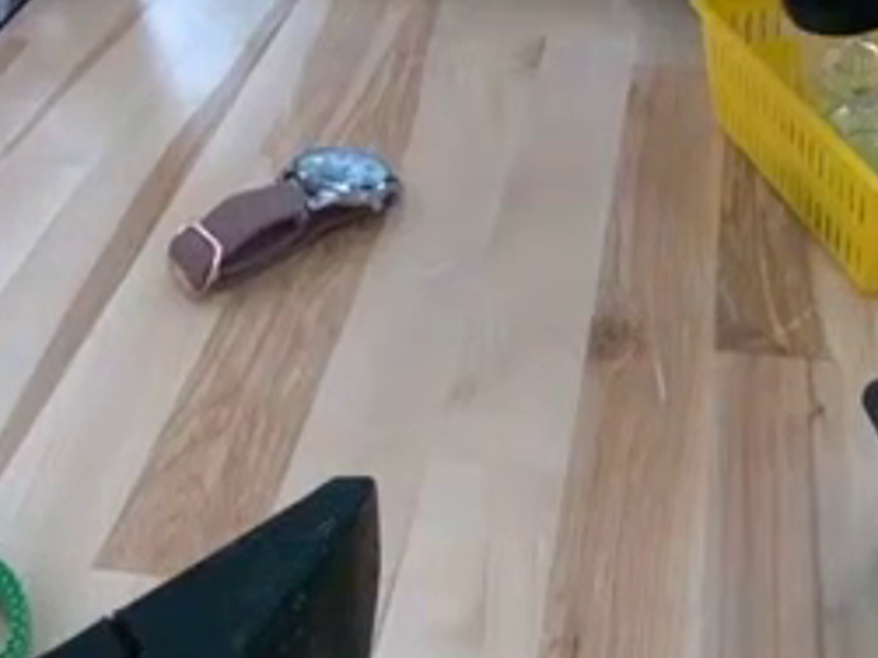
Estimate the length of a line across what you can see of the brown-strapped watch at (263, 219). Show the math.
True span: about 8.8 cm
Edges: (174, 261), (383, 164)
Span in pixels = sqrt((383 - 174)^2 + (261 - 164)^2) = 230 px
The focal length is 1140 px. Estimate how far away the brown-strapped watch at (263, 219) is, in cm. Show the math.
Depth = focal length * true span / span in pixels = 1140 * 8.8 / 230 = 43.6 cm
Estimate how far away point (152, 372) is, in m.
0.392
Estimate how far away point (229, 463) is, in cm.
36.2
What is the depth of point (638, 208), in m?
0.456
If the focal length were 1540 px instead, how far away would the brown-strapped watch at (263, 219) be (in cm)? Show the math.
Depth = focal length * true span / span in pixels = 1540 * 8.8 / 230 = 58.9 cm
